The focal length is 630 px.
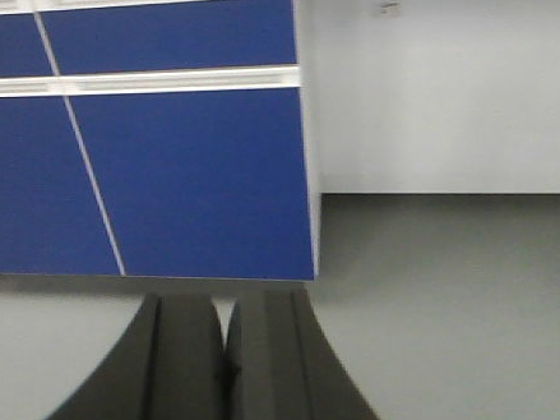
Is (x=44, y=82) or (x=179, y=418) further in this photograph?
(x=44, y=82)

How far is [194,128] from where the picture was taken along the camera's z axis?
1.03 meters

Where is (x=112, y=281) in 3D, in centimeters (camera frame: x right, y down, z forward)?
(-36.8, 15.9, 136.9)

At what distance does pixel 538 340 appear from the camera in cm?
116.0

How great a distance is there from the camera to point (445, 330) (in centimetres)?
119.5

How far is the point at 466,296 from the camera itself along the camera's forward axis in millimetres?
1252

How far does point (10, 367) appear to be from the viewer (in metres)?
1.21

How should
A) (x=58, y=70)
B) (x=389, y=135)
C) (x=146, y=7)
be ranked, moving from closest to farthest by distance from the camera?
1. (x=146, y=7)
2. (x=58, y=70)
3. (x=389, y=135)

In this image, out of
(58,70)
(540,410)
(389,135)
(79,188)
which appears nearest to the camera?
(58,70)

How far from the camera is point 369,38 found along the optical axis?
1.26 metres

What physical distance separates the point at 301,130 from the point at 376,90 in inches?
14.90

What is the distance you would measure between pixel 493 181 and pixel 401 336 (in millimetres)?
469

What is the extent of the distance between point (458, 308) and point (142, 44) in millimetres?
757

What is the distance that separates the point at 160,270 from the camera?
49.73 inches

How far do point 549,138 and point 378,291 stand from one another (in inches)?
19.29

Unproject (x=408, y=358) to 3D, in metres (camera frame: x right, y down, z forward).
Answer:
(0.226, 0.261, 1.155)

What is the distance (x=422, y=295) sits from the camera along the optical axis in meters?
1.26

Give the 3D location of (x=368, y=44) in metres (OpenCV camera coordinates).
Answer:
(0.176, -0.333, 1.264)

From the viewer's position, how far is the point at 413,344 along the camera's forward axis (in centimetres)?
117.6

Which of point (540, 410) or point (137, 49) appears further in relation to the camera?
point (540, 410)

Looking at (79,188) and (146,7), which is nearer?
(146,7)

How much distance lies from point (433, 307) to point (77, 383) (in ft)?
2.26

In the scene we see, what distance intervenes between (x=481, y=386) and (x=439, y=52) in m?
0.62
